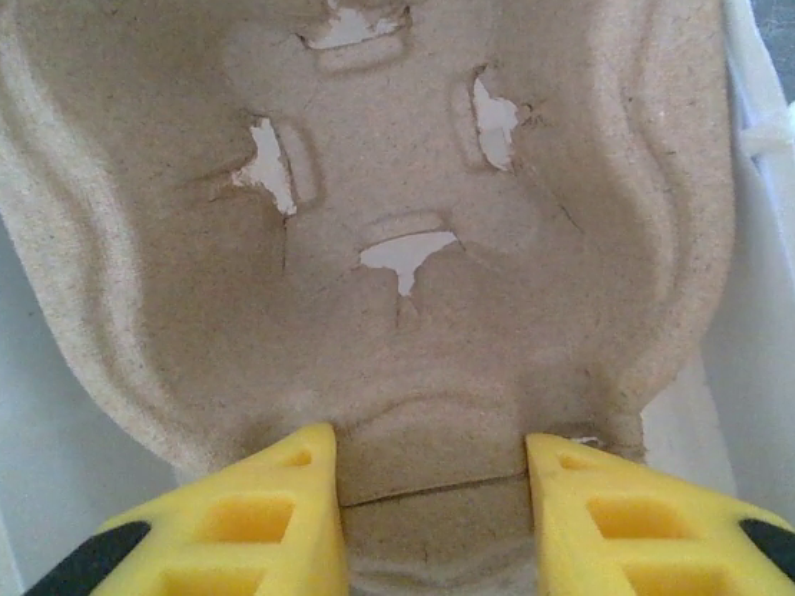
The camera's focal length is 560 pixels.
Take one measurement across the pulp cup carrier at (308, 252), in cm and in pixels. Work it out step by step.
Physical size ≈ 10.4 cm
Edges: (17, 252), (731, 252)
Size in pixels = 731 - 17 = 714 px
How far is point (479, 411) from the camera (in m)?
0.086
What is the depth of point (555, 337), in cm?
9.6
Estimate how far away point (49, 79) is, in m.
0.079
